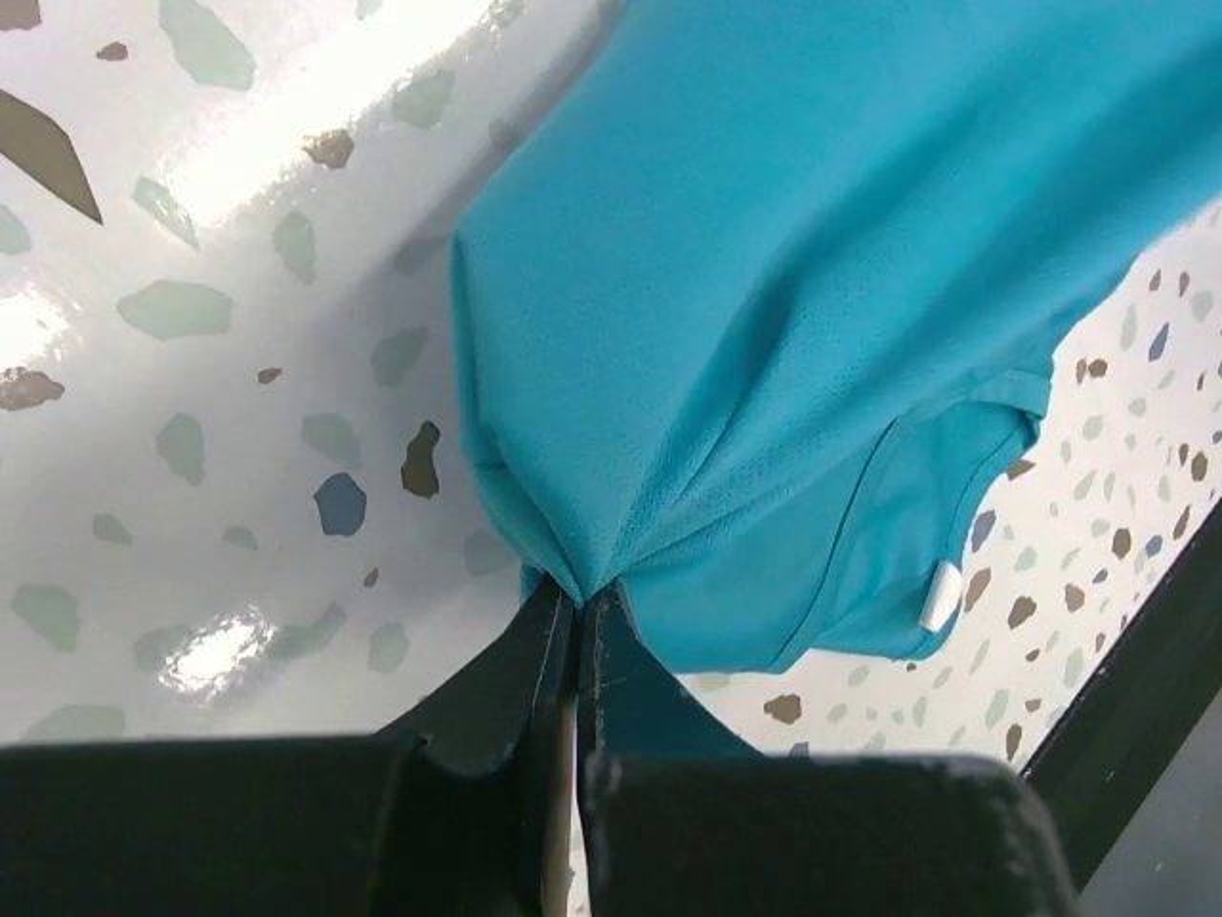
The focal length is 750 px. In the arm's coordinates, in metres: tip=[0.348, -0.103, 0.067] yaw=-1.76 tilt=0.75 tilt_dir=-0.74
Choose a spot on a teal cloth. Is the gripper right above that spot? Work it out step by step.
Teal cloth: pixel (774, 281)
Spot straight below the gripper: (493, 511)
Gap right in the image ~ 0.054 m
Gap up in the image ~ 0.060 m
Image right, in the arm's axes = (cos(yaw), sin(yaw)) = (cos(-1.76), sin(-1.76)) = (-0.188, -0.982)
Image up, in the arm's axes = (-sin(yaw), cos(yaw)) = (0.982, -0.188)
Move = gap right * image right + gap up * image up = 0.054 * (-0.188, -0.982) + 0.060 * (0.982, -0.188) = (0.049, -0.064) m
New position = tip + move = (0.348, -0.103) + (0.049, -0.064) = (0.397, -0.167) m
Length of the move = sqrt(0.049**2 + (-0.064)**2) = 0.081 m
Lined up (within 0.02 m)? 0.081 >= 0.02, so no
